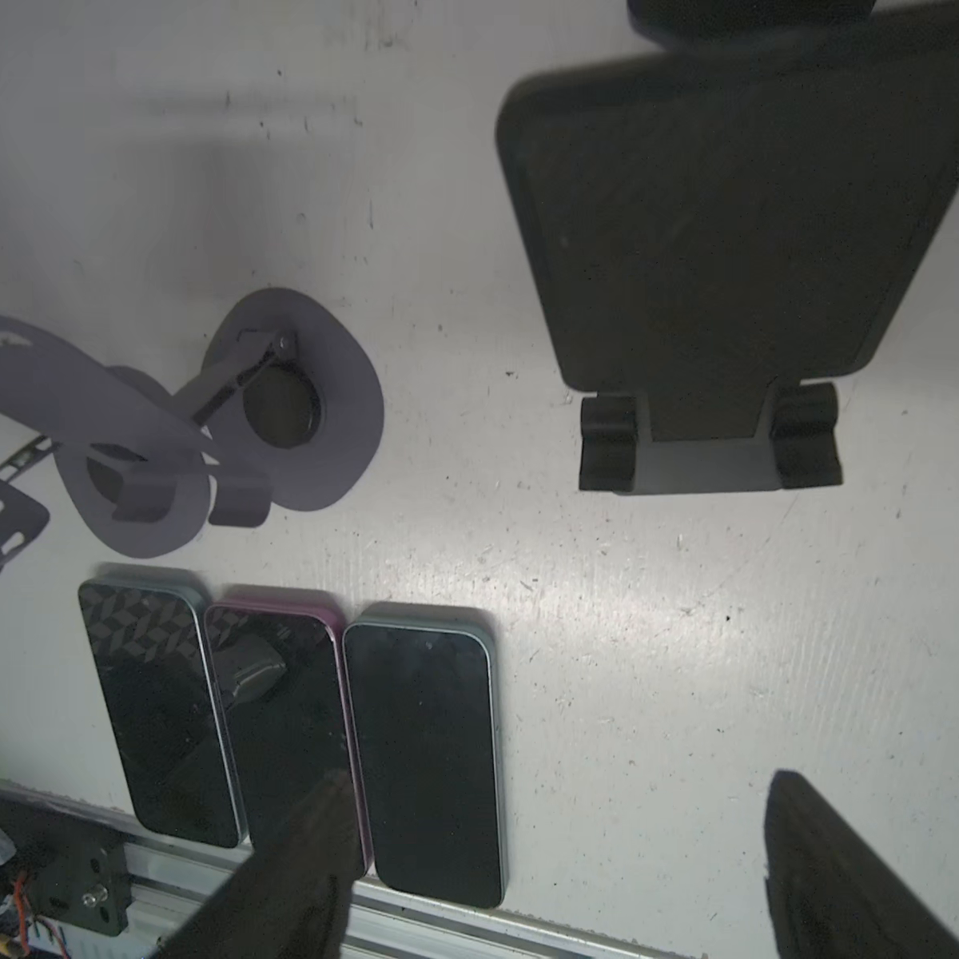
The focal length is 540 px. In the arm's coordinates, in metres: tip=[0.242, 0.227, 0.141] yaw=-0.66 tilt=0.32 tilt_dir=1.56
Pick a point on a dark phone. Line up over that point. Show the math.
Dark phone: at (278, 664)
Where the gripper would land: (594, 563)
Error right in the image ≈ -0.150 m
Error up in the image ≈ -0.058 m
Image right, in the arm's axes = (cos(yaw), sin(yaw)) = (cos(-0.66), sin(-0.66)) = (0.790, -0.613)
Image up, in the arm's axes = (-sin(yaw), cos(yaw)) = (0.613, 0.790)
Move = error right · image right + error up · image up = -0.150 · (0.790, -0.613) + (-0.058) · (0.613, 0.790) = (-0.154, 0.046) m
Target = tip + move = (0.242, 0.227) + (-0.154, 0.046) = (0.088, 0.273) m
Length of the move = √((-0.154)² + 0.046²) = 0.161 m
Lined up already (within 0.02 m)? 0.161 ≥ 0.02, so no
